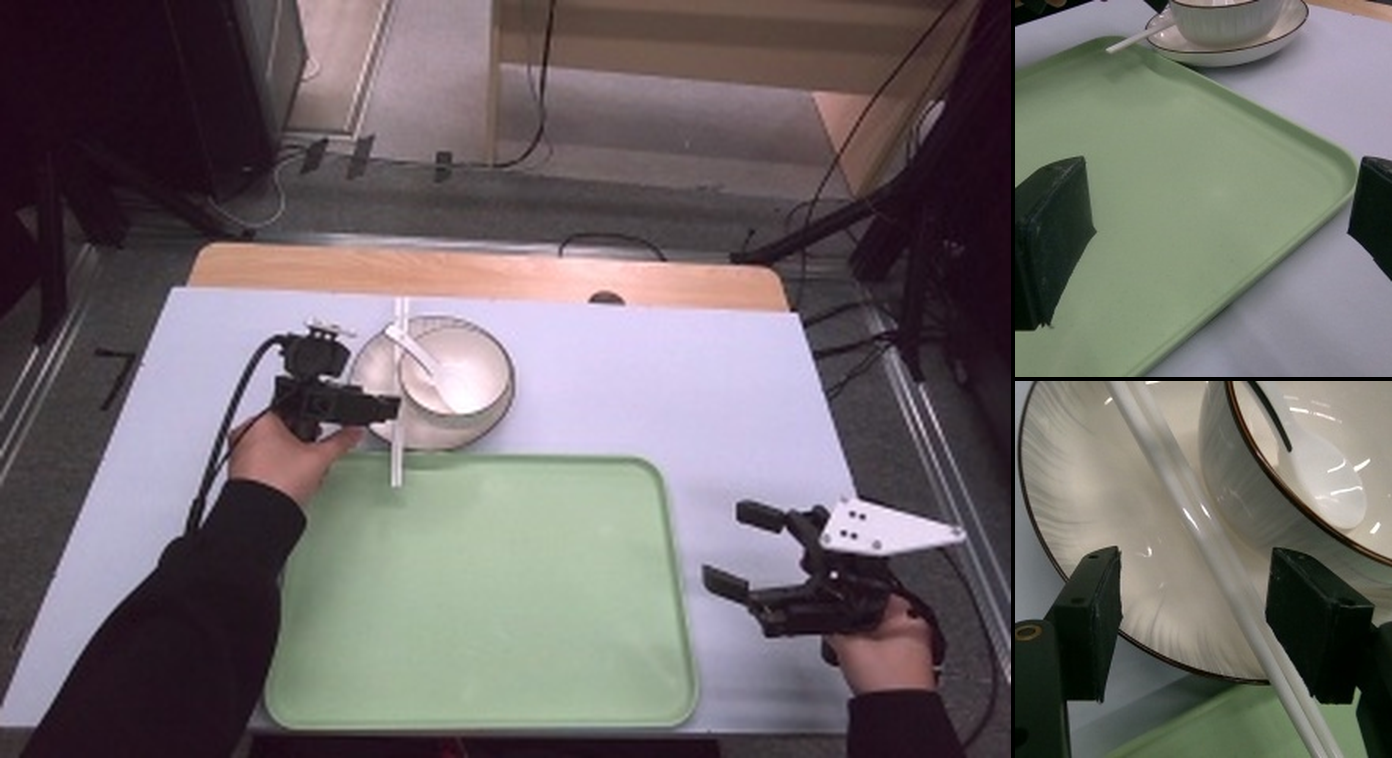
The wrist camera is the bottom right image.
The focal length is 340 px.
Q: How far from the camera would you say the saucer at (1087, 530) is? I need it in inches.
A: around 5 in
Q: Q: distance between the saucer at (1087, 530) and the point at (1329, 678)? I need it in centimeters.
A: around 11 cm
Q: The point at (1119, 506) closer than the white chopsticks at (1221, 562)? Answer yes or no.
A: no
